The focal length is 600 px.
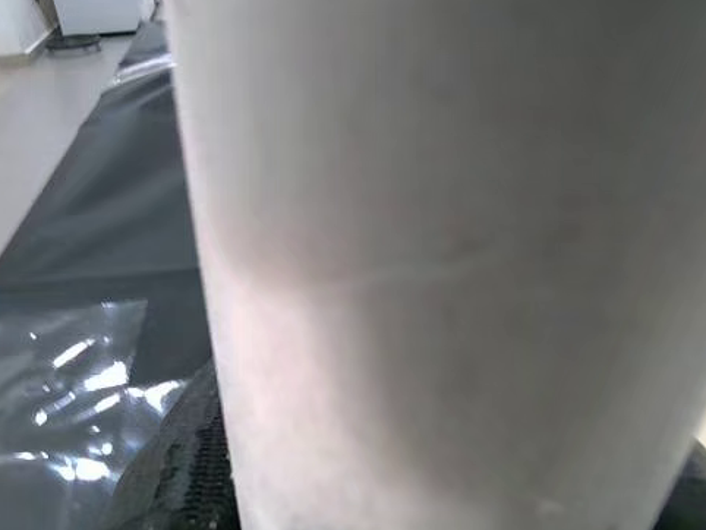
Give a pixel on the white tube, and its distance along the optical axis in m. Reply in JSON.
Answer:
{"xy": [465, 270], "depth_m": 0.047}

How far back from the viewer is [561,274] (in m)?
0.05

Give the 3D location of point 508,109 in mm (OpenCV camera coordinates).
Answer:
(11, -11, 42)

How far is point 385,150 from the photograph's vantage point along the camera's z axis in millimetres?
44

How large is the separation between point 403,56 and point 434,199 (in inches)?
0.41

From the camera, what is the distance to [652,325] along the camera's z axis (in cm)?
4.9

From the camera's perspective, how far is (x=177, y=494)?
0.06 meters

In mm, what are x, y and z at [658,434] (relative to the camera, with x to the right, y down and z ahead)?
(30, 17, 57)

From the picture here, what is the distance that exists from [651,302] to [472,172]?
1.9 cm

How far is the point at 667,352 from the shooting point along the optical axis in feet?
0.17

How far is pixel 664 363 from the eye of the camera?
52mm

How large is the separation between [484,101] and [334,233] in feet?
0.05

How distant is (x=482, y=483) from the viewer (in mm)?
56

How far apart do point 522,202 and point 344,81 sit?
1.6 centimetres

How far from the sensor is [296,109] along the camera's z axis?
1.78 inches
